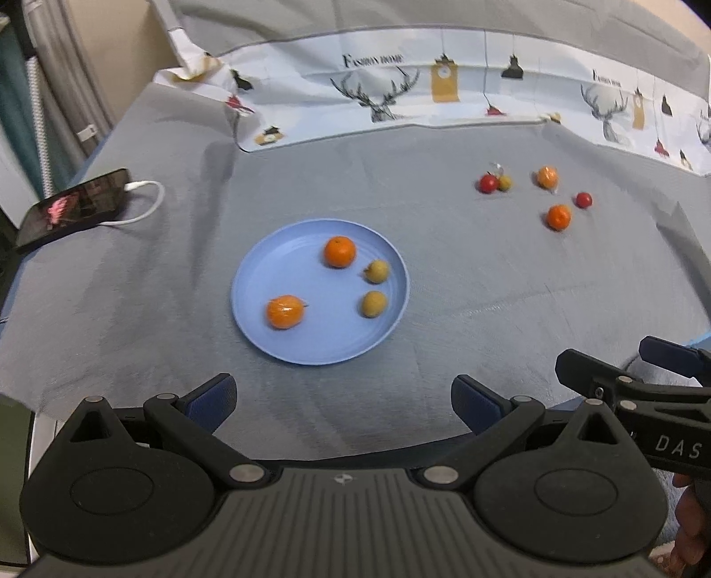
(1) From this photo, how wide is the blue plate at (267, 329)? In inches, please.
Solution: 8in.
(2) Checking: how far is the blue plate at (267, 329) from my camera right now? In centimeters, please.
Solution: 35cm.
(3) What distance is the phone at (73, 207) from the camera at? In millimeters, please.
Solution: 256mm.
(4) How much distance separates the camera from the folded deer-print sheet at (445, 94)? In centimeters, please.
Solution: 61cm.
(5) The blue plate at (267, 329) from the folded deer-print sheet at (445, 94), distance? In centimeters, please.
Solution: 63cm.
